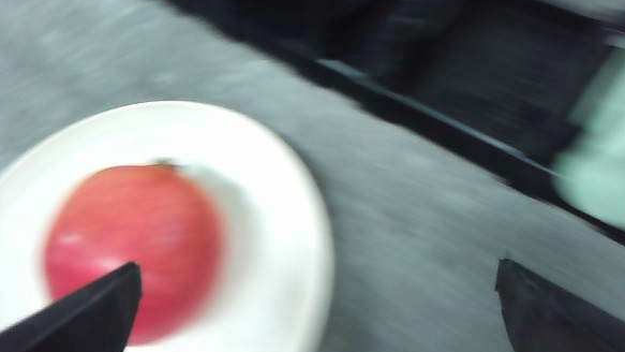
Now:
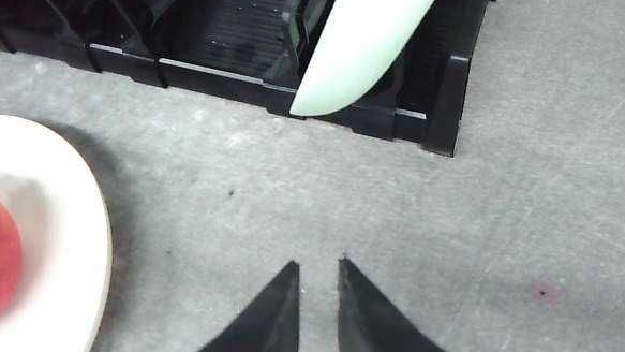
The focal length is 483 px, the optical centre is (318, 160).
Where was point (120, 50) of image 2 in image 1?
[358, 76]
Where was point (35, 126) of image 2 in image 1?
[259, 130]
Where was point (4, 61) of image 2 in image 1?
[228, 47]
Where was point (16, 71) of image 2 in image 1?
[238, 61]
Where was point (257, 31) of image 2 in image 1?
[501, 90]
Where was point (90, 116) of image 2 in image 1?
[306, 131]
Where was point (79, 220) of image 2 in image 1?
[282, 238]
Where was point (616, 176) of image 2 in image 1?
out of view
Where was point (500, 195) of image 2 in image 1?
out of view
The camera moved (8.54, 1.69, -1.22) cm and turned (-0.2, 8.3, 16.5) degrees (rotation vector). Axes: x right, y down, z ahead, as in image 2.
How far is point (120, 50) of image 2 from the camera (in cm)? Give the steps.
Match in image 1: (358, 76)
Lens distortion: small
Without the rotation = (358, 76) rotated by (0.2, -8.3, -16.5) degrees = (263, 76)
Parallax in x = 263 − 120 = 143 px
Pixels from centre = 263 − 318 = -55 px
Depth = (focal length × move right − pixels from centre × move ahead) / parallax = (483 × 8.54 − (-55) × (-1.22)) / 143 = (4124.82 − 67.1) / 143 = 4057.72 / 143 = 28.4 cm
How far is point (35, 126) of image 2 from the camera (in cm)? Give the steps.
Match in image 1: (259, 130)
Lens distortion: small
Without the rotation = (259, 130) rotated by (0.2, -8.3, -16.5) degrees = (181, 156)
Parallax in x = 181 − 35 = 146 px
Pixels from centre = 181 − 318 = -137 px
Depth = (focal length × move right − pixels from centre × move ahead) / parallax = (483 × 8.54 − (-137) × (-1.22)) / 146 = (4124.82 − 167.14) / 146 = 3957.68 / 146 = 27.1 cm
